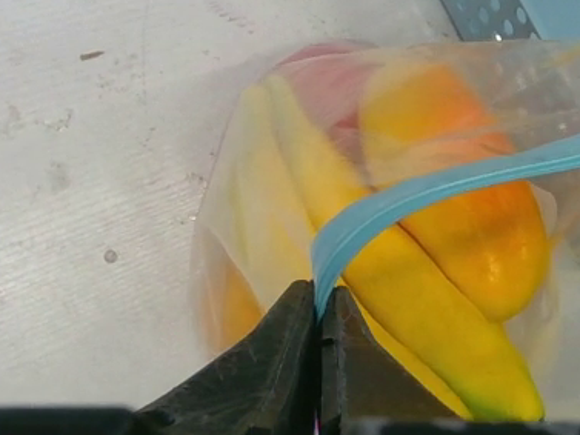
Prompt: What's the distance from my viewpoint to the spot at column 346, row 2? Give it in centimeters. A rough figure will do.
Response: The spot at column 346, row 2 sits about 40 centimeters away.

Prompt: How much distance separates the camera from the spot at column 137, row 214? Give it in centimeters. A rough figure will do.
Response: 36 centimeters, roughly.

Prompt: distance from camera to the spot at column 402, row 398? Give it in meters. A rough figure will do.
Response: Close to 0.08 meters.

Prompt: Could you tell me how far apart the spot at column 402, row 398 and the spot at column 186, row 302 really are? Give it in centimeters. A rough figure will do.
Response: Straight line: 29 centimeters.

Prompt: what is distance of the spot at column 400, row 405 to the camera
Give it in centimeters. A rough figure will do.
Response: 8 centimeters from the camera.

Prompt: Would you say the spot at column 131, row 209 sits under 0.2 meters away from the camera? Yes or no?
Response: no

